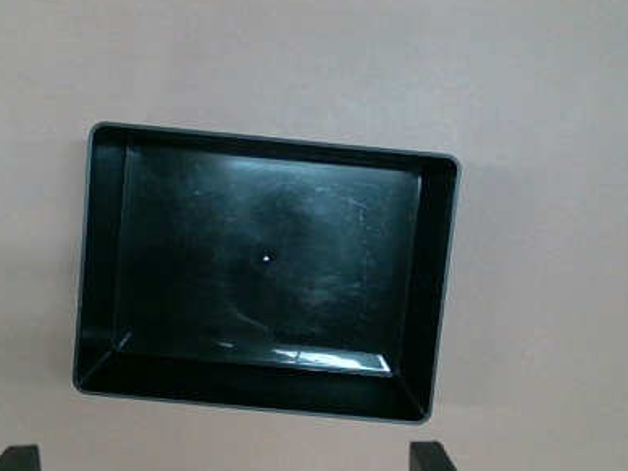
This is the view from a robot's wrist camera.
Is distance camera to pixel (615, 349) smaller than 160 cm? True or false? True
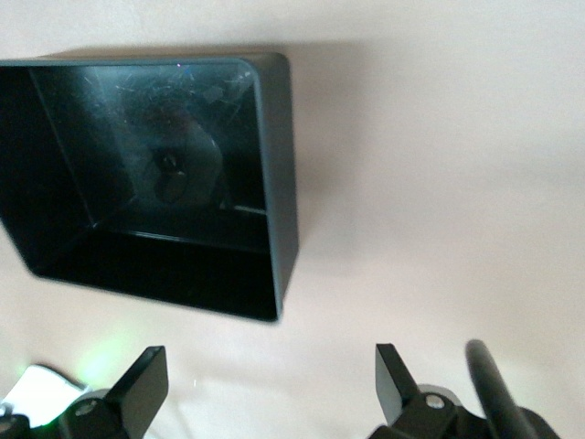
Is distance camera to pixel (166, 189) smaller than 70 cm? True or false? True
